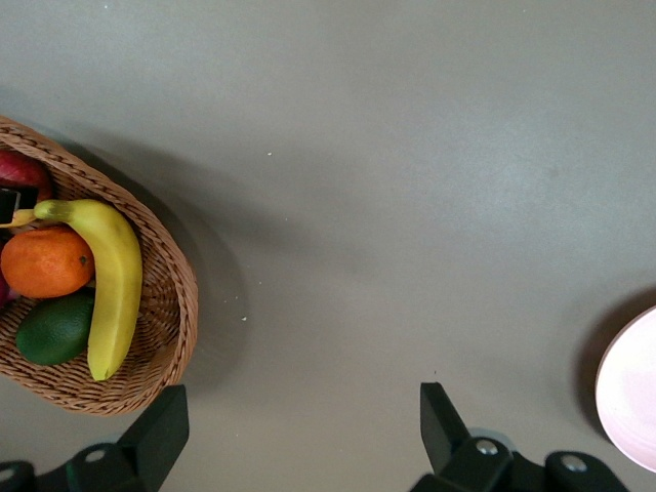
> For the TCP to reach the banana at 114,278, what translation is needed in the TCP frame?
0.199 metres to the left; 0.004 metres up; 0.225 metres forward
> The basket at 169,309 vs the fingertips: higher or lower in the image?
higher
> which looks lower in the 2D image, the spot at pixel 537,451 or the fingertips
the spot at pixel 537,451
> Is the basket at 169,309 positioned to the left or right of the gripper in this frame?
left
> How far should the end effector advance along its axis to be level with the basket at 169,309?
0.262 metres
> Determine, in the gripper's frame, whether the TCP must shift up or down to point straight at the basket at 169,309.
down
